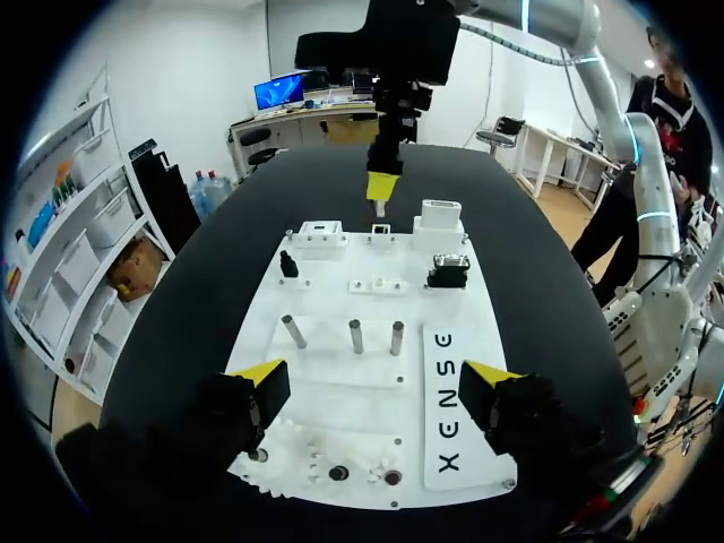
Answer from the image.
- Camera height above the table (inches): 7.5
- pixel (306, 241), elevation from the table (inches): 0.6
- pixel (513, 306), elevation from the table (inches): 0.0
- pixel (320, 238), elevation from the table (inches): 0.8
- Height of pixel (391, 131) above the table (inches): 6.2
